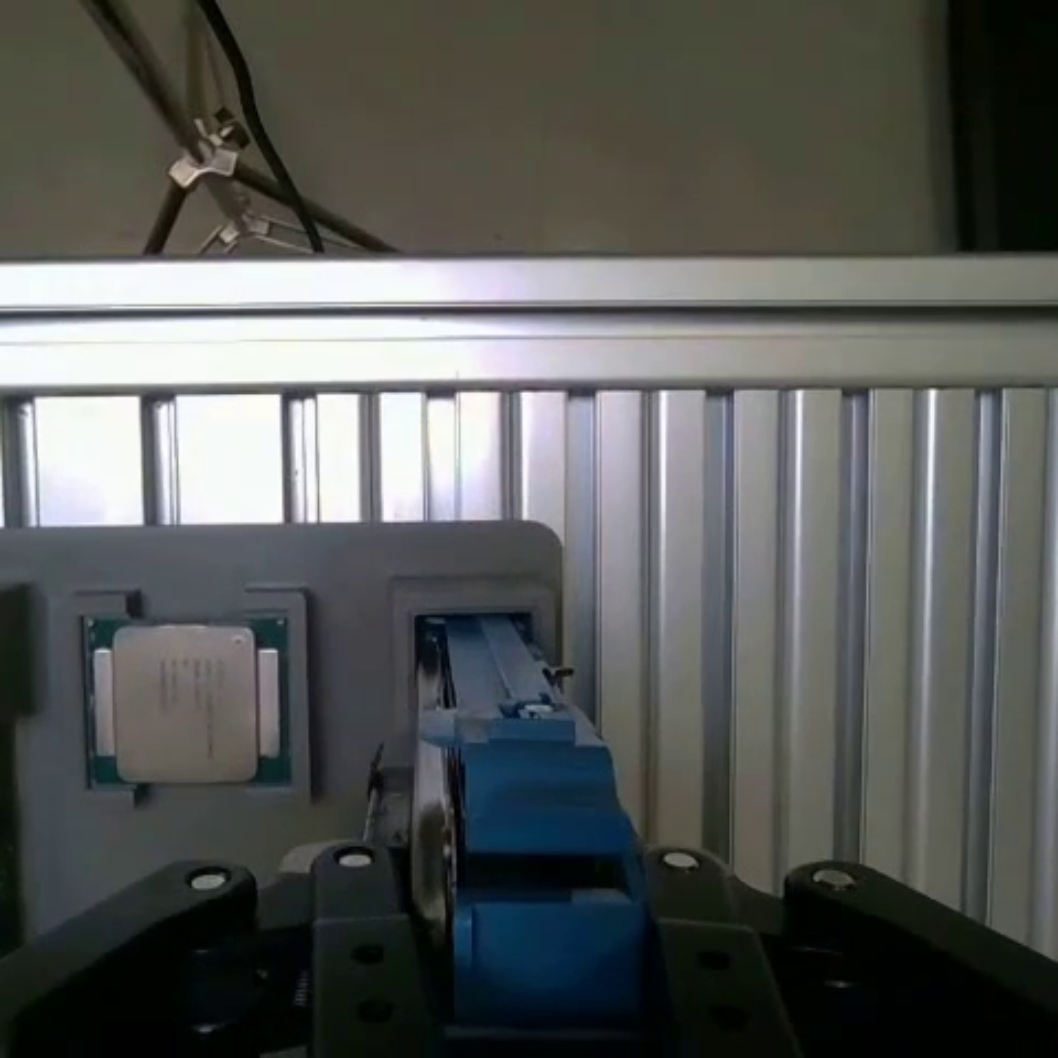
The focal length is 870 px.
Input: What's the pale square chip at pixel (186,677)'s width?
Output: The span of the pale square chip at pixel (186,677) from edge to edge is 3.8 cm.
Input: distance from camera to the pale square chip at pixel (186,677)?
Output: Relative to the camera, the pale square chip at pixel (186,677) sits at a depth of 22.6 cm.
